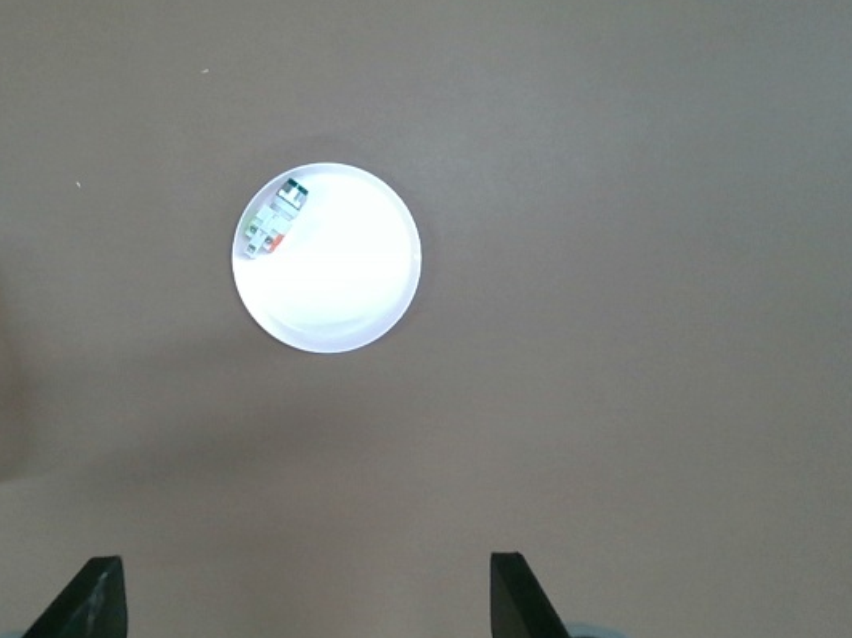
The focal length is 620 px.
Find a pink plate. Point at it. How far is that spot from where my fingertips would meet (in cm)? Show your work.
Where the fingertips would meet: pixel (307, 566), depth ≈ 16.4 cm
Pink plate: pixel (353, 298), depth ≈ 62.8 cm
Ahead = object depth − fingertip depth = 62.8 − 16.4 = 46.4 cm
Right of the fingertips ≈ 1.6 cm
Down from the fingertips ≈ -10.2 cm
Total distance = √(ahead² + right² + down²) = √(46.4² + 1.6² + (-10.2)²) = 47.5 cm
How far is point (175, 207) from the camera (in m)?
0.62
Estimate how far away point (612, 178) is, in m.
0.61
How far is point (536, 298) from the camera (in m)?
0.63
